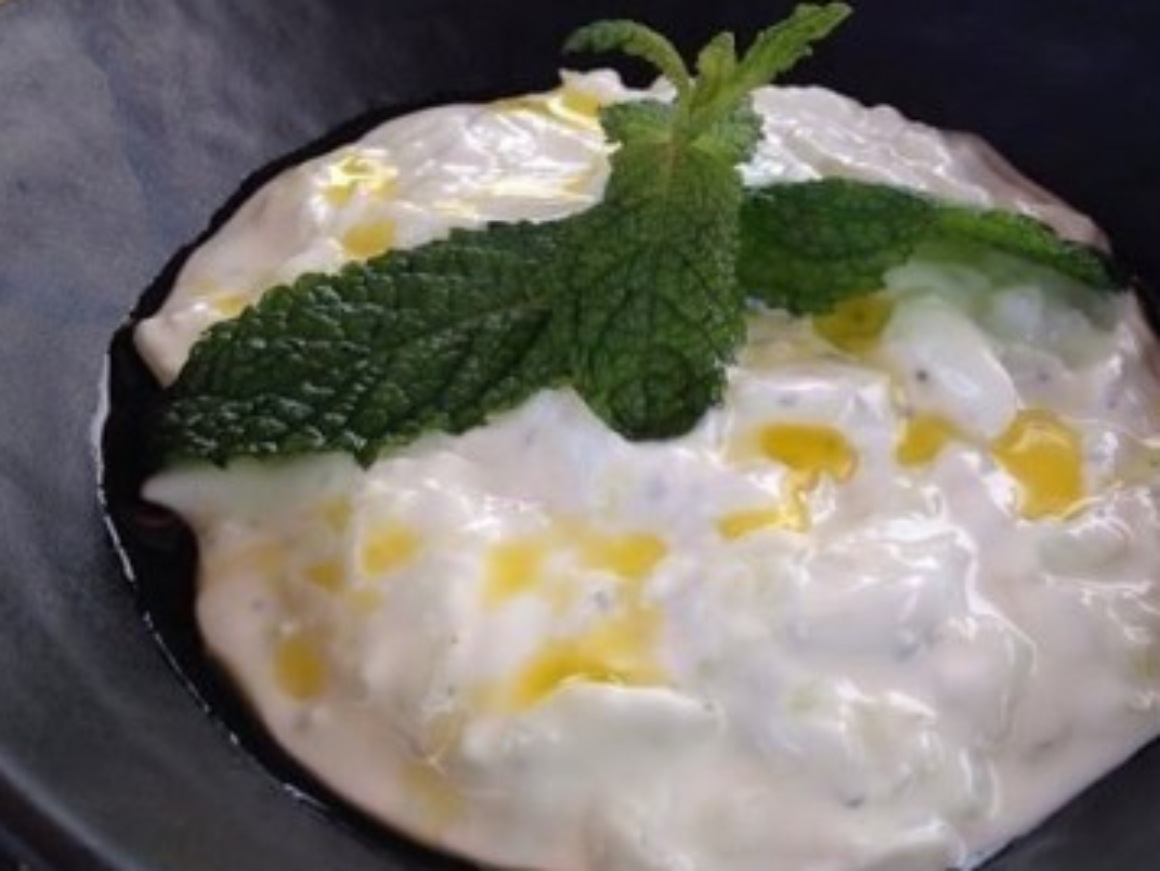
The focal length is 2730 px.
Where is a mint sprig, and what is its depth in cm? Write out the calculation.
Location: (580, 284)
Endpoints: (164, 420), (1106, 258)
Size in pixels = √((1106 − 164)² + (420 − 258)²) = 956 px
Actual size ≈ 9.7 cm
Distance from the camera = focal length × actual size / size in pixels = 2730 × 9.7 / 956 = 27.7 cm
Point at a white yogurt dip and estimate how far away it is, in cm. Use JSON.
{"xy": [722, 560], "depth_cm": 26.2}
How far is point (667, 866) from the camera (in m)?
0.24
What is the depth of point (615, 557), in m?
0.26
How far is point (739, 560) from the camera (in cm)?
26.2
